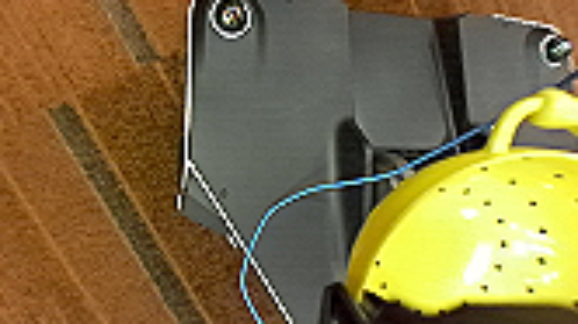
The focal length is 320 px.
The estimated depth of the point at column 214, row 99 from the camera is 422 mm.
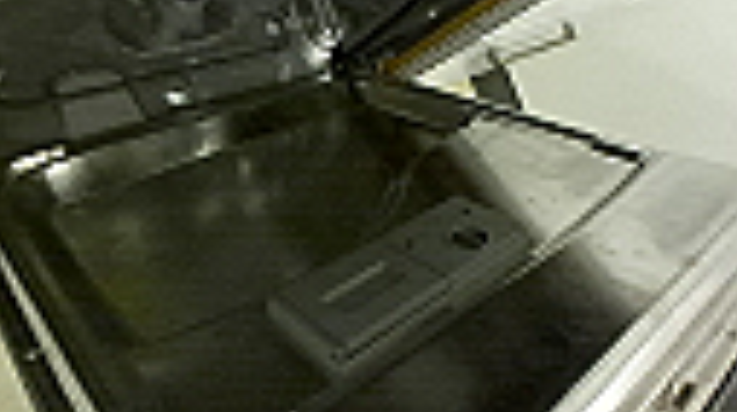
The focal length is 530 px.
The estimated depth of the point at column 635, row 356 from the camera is 314 mm.
